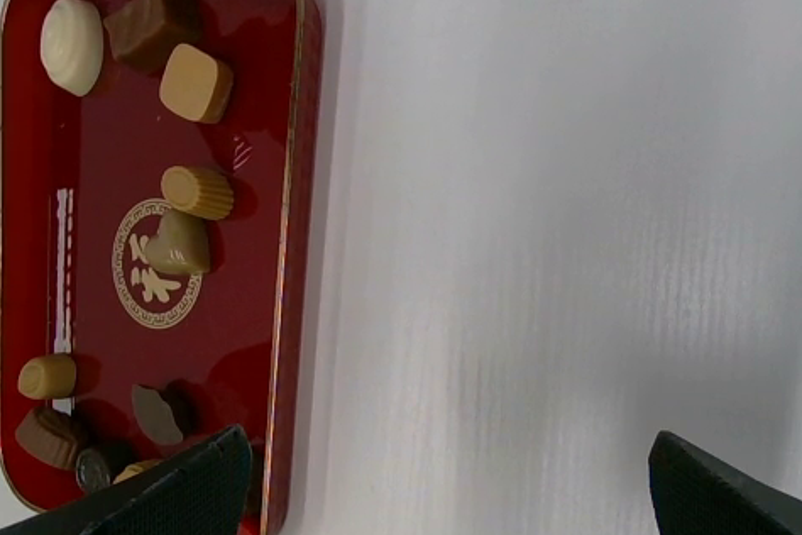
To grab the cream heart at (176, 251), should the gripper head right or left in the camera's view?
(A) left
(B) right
A
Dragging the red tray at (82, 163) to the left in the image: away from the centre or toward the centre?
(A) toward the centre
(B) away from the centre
B
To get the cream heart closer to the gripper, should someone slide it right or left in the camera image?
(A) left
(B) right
B
